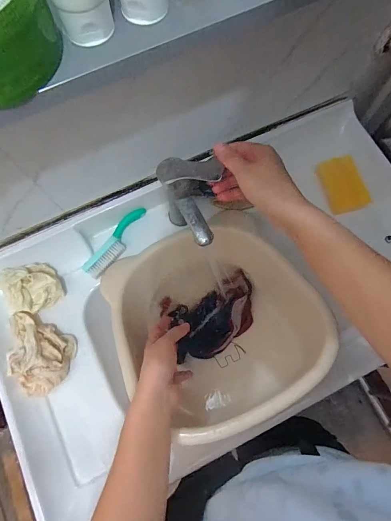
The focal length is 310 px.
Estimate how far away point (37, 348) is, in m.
0.492
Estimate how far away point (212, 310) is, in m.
0.574
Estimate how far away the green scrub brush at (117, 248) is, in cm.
58.9
